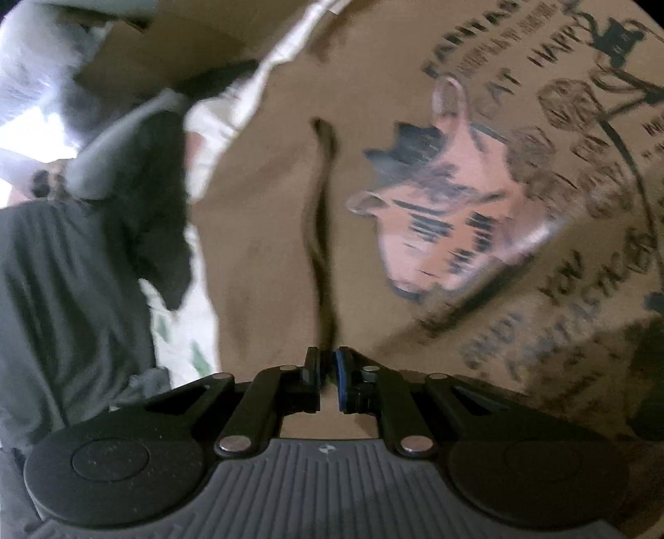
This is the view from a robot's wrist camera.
Tell me how far into the scene pixel x=214, y=234 sits, measured from the camera.
(A) 23.2 inches (B) 11.0 inches
-> B
Distance of pixel x=218, y=247 from the lens?
(A) 19.9 inches (B) 10.6 inches
-> B
Would you say pixel x=238, y=27 sits under 7 inches away from the camera?
(A) Yes (B) No
-> B
